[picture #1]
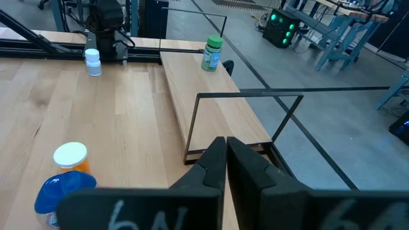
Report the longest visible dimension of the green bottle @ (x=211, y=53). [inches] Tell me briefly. Best guess, 4.2 inches.
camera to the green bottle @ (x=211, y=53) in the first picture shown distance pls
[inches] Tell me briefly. Roughly 24.2 inches.
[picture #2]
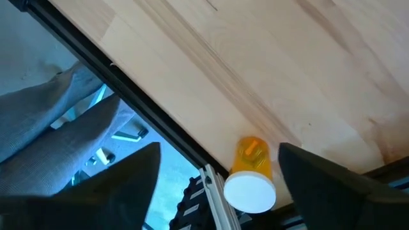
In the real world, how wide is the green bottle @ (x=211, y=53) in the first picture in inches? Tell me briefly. Just about 1.9 inches.
